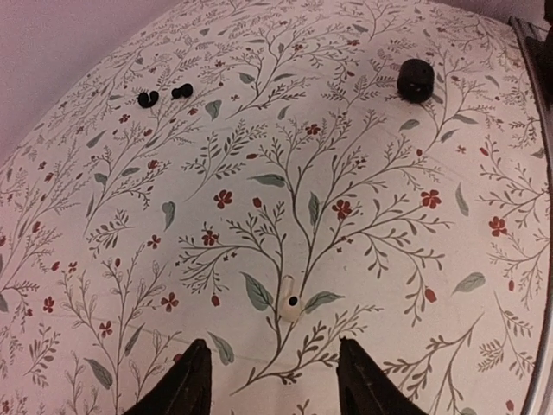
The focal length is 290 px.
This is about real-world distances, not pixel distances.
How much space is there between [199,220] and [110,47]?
19.80 inches

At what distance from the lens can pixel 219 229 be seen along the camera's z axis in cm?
22.6

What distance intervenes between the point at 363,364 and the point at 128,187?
0.263 metres

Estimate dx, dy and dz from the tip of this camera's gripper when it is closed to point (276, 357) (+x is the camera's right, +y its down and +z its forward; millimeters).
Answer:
(1, 46, 77)

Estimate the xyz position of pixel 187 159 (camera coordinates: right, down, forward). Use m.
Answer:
(-0.083, -0.042, 0.271)

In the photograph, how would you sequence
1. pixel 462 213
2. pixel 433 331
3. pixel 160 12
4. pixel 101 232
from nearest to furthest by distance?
pixel 433 331, pixel 462 213, pixel 101 232, pixel 160 12

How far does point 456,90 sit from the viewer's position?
0.275 m

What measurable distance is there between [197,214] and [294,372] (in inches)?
5.59

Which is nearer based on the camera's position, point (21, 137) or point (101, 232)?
point (101, 232)

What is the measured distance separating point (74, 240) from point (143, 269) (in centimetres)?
9.6

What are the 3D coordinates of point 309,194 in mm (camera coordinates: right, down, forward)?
(28, -7, 230)

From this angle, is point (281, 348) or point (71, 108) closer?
point (281, 348)

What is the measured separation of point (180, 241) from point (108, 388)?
13.3cm

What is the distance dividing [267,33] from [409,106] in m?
0.245

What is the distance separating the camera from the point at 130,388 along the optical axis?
167 mm

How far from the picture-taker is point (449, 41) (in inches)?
13.12

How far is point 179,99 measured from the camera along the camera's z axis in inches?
12.91

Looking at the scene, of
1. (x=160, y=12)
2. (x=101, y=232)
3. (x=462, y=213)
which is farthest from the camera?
(x=160, y=12)

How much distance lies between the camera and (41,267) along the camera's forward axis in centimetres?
23.2

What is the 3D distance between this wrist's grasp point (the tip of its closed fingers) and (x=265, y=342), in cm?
9.2

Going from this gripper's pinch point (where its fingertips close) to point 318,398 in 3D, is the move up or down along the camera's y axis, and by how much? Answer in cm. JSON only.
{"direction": "down", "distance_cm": 6.7}

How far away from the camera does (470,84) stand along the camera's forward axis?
0.278 meters

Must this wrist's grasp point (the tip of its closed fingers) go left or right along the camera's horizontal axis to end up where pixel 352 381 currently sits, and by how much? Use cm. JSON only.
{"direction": "right", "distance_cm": 2.3}

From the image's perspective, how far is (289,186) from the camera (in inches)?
9.35

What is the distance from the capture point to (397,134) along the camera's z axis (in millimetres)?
251

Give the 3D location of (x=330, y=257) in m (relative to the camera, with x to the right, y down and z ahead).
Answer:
(0.039, 0.037, 0.201)
